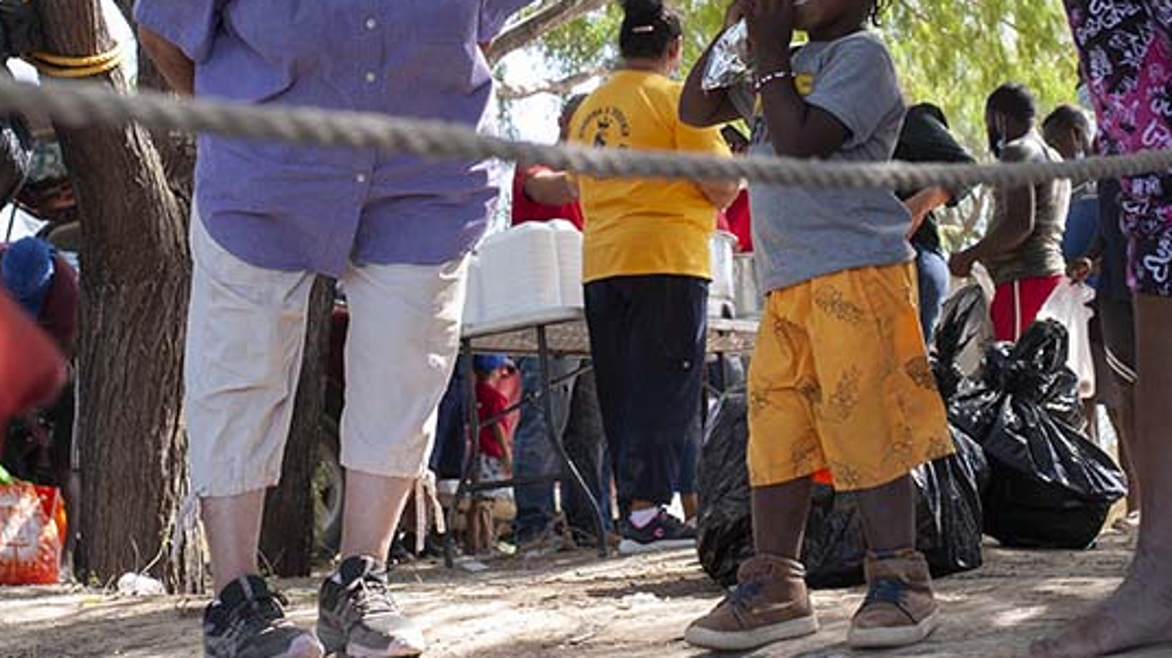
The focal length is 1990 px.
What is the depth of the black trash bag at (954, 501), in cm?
465.2
